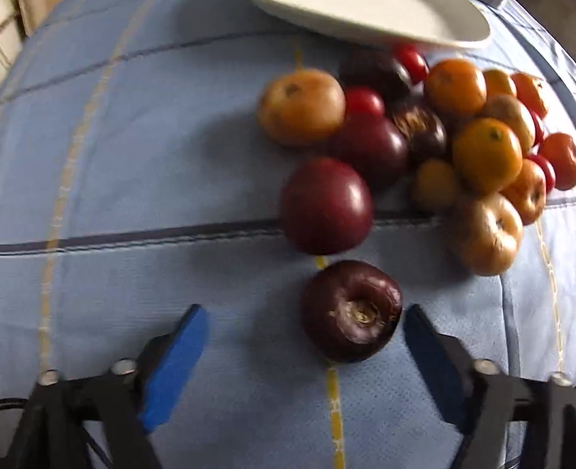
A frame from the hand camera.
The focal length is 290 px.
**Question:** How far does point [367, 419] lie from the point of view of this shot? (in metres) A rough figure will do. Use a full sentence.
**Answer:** Relative to the camera, point [367, 419] sits at a depth of 0.11 metres.

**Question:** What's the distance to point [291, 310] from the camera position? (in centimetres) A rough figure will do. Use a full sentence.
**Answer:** Point [291, 310] has a depth from the camera of 13 centimetres.

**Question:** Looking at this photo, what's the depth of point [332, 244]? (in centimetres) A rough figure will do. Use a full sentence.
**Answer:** Point [332, 244] appears at a camera distance of 11 centimetres.

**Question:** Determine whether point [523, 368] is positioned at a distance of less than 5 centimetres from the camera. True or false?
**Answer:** false

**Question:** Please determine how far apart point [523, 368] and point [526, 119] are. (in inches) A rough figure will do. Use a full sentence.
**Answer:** Point [523, 368] and point [526, 119] are 6 inches apart.

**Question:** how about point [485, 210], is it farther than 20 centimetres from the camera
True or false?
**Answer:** false

